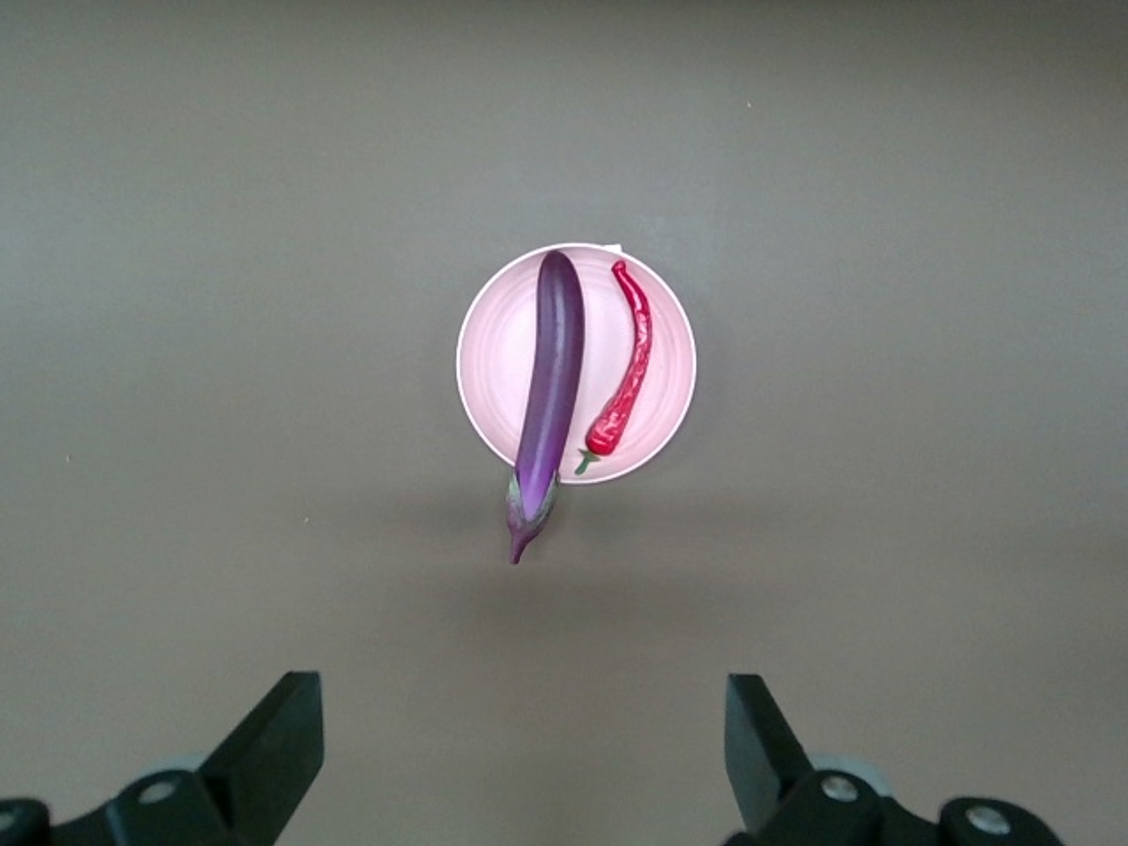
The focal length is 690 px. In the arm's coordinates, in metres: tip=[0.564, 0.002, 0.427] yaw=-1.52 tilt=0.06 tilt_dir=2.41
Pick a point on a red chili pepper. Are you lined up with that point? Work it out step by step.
Red chili pepper: pixel (605, 432)
Where the gripper would land: (579, 438)
Gap right in the picture ≈ 0.022 m
Gap up in the picture ≈ 0.005 m
Picture right, in the arm's axes = (cos(yaw), sin(yaw)) = (cos(-1.52), sin(-1.52)) = (0.051, -0.999)
Picture up, in the arm's axes = (-sin(yaw), cos(yaw)) = (0.999, 0.051)
Move = gap right * picture right + gap up * picture up = 0.022 * (0.051, -0.999) + 0.005 * (0.999, 0.051) = (0.006, -0.022) m
Target = tip + move = (0.564, 0.002) + (0.006, -0.022) = (0.570, -0.020) m
Length of the move = sqrt(0.006^2 + (-0.022)^2) = 0.023 m
Lined up (within 0.02 m)? 0.023 >= 0.02, so no
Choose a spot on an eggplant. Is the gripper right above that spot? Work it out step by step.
Eggplant: pixel (557, 360)
Where the gripper would land: (579, 438)
Gap right in the picture ≈ -0.015 m
Gap up in the picture ≈ 0.067 m
Picture right, in the arm's axes = (cos(yaw), sin(yaw)) = (cos(-1.52), sin(-1.52)) = (0.051, -0.999)
Picture up, in the arm's axes = (-sin(yaw), cos(yaw)) = (0.999, 0.051)
Move = gap right * picture right + gap up * picture up = -0.015 * (0.051, -0.999) + 0.067 * (0.999, 0.051) = (0.066, 0.018) m
Target = tip + move = (0.564, 0.002) + (0.066, 0.018) = (0.630, 0.020) m
Length of the move = sqrt(0.066^2 + 0.018^2) = 0.068 m
Lined up (within 0.02 m)? 0.068 >= 0.02, so no
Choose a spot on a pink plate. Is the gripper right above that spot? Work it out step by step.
Pink plate: pixel (499, 326)
Where the gripper would land: (579, 438)
Gap right in the picture ≈ -0.066 m
Gap up in the picture ≈ 0.094 m
Picture right, in the arm's axes = (cos(yaw), sin(yaw)) = (cos(-1.52), sin(-1.52)) = (0.051, -0.999)
Picture up, in the arm's axes = (-sin(yaw), cos(yaw)) = (0.999, 0.051)
Move = gap right * picture right + gap up * picture up = -0.066 * (0.051, -0.999) + 0.094 * (0.999, 0.051) = (0.091, 0.071) m
Target = tip + move = (0.564, 0.002) + (0.091, 0.071) = (0.655, 0.073) m
Length of the move = sqrt(0.091^2 + 0.071^2) = 0.115 m
Lined up (within 0.02 m)? 0.115 >= 0.02, so no
